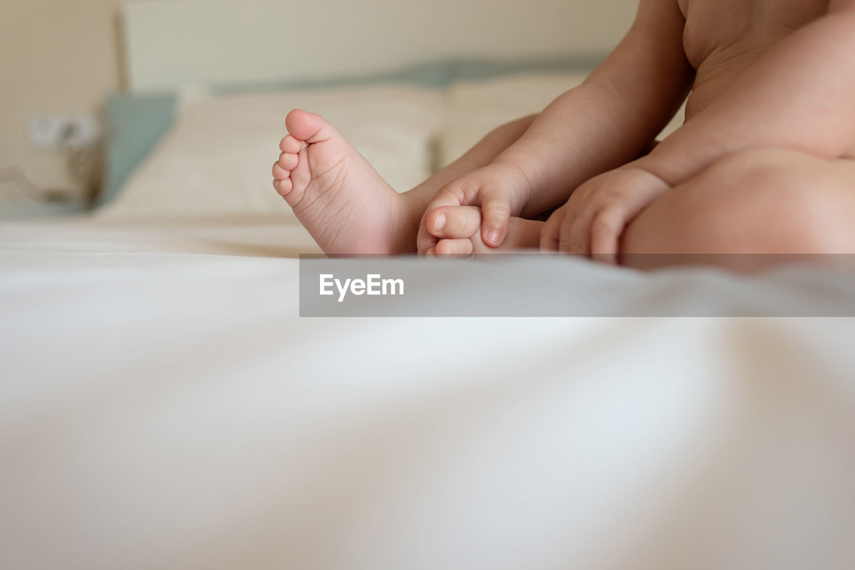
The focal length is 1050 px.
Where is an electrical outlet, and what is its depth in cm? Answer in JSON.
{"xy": [63, 131], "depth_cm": 231.0}
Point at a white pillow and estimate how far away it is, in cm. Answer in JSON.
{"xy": [250, 149], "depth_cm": 176.2}
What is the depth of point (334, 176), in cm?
93.0
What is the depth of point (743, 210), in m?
0.75
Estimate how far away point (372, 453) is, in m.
0.63
